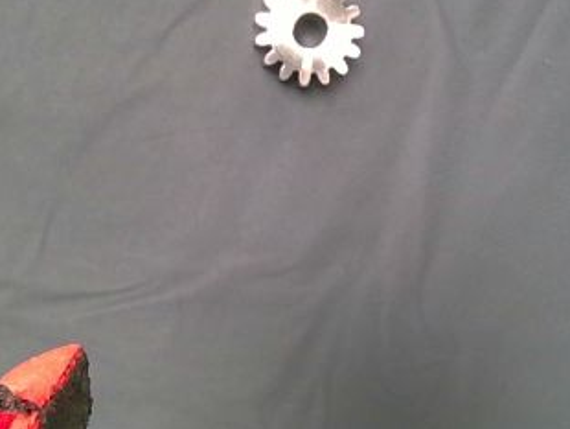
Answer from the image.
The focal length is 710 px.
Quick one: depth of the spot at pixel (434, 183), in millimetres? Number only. 366
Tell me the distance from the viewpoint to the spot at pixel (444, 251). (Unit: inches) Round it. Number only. 15
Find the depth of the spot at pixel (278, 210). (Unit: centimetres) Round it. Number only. 36
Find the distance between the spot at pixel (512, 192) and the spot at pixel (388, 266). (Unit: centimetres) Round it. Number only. 8
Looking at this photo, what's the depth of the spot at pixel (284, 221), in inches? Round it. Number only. 14
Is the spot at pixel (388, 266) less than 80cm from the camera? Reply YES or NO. YES
